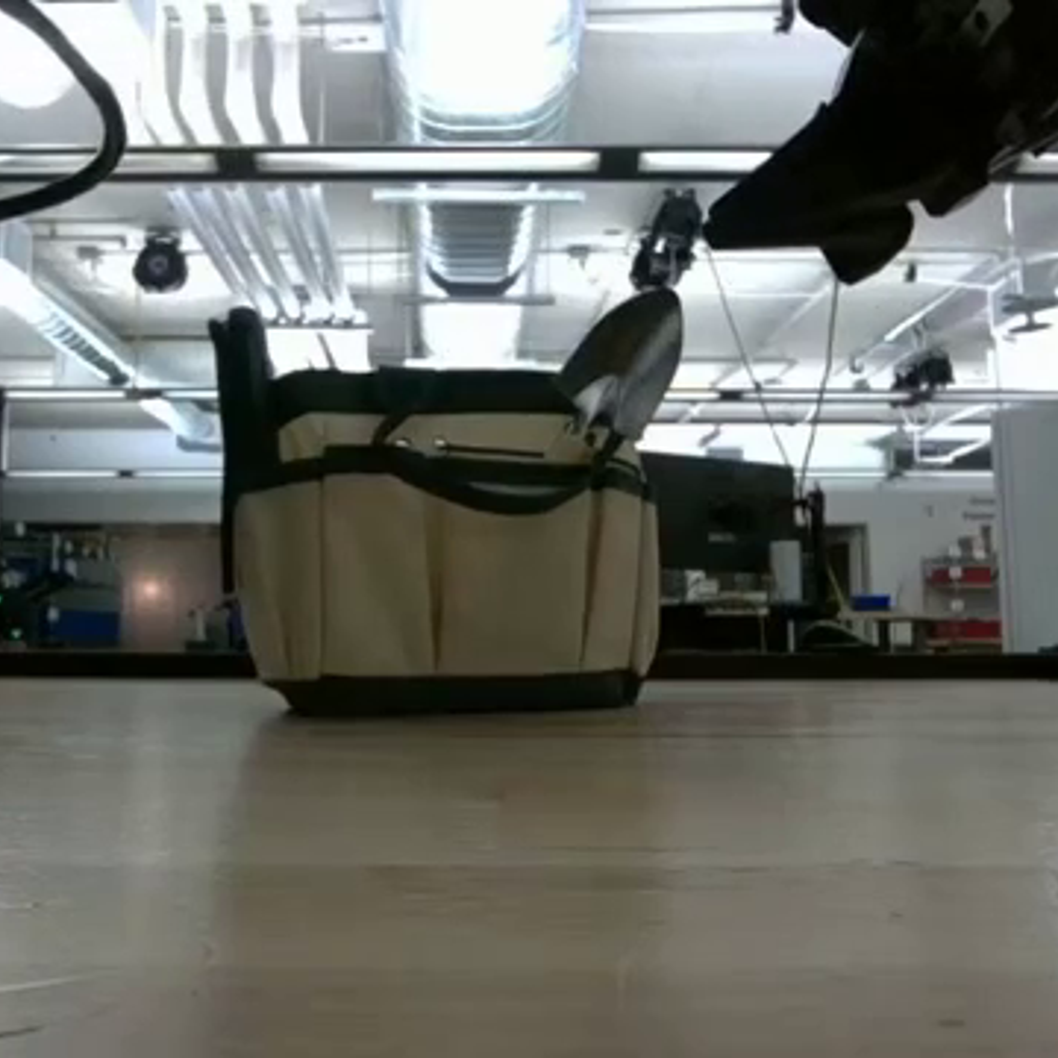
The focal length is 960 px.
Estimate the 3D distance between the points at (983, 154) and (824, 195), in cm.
6.3
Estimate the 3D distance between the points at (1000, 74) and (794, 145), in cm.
7.2
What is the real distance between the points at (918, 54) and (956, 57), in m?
0.014
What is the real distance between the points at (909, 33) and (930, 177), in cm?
6.7
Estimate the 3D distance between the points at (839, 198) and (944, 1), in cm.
7.7
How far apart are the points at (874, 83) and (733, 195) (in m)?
0.058
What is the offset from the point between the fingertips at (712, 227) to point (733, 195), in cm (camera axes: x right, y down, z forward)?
0.4, -0.8, -1.2
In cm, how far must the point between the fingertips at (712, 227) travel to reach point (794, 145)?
3.9
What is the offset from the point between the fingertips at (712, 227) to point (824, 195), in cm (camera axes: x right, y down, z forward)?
3.4, -0.5, -2.2
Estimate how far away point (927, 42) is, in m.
0.333
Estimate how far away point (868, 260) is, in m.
0.420
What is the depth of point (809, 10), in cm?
39.3
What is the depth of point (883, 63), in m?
0.328
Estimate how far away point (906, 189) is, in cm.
33.9
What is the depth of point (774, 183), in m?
0.349
